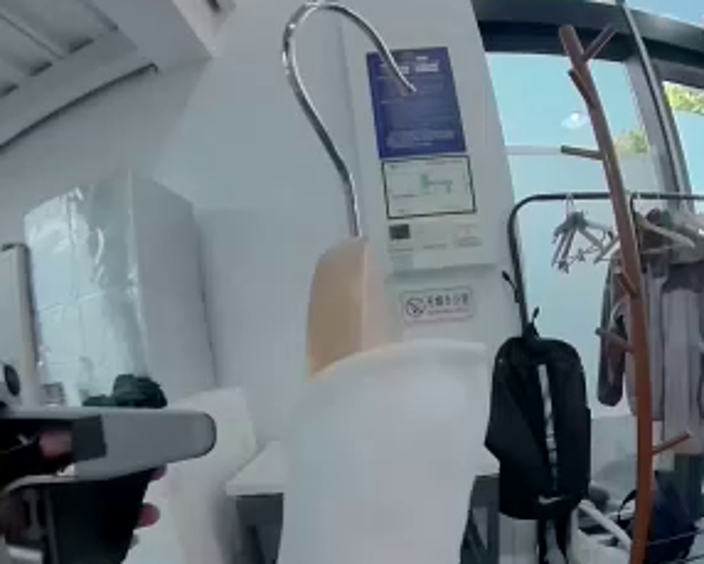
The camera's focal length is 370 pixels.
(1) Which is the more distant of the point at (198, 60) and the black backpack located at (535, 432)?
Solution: The point at (198, 60), by depth.
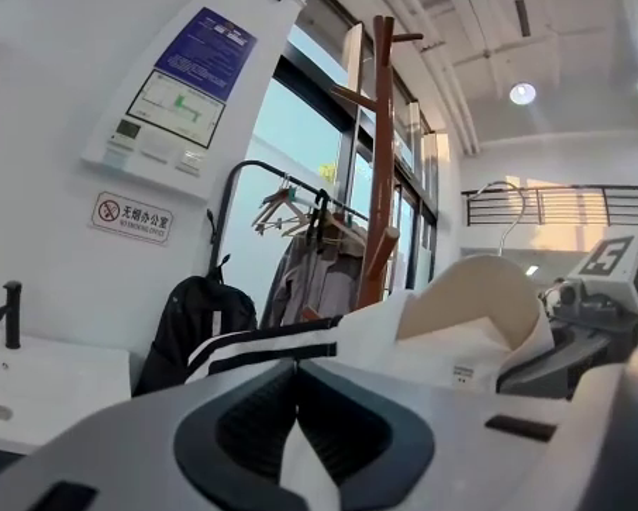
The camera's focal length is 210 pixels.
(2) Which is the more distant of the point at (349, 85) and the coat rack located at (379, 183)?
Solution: The point at (349, 85), by depth.
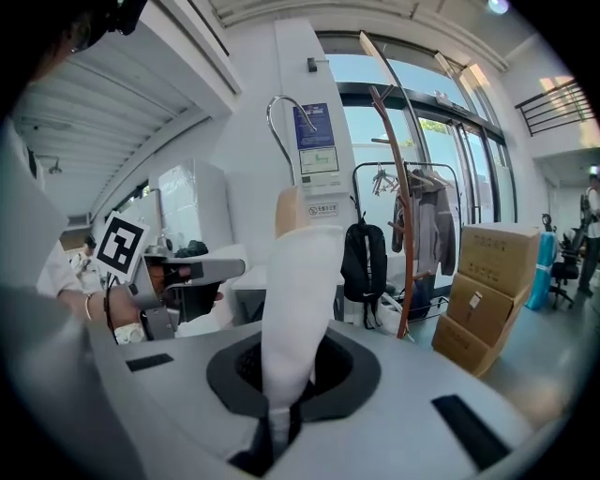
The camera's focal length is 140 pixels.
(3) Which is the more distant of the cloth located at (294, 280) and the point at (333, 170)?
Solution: The point at (333, 170), by depth.
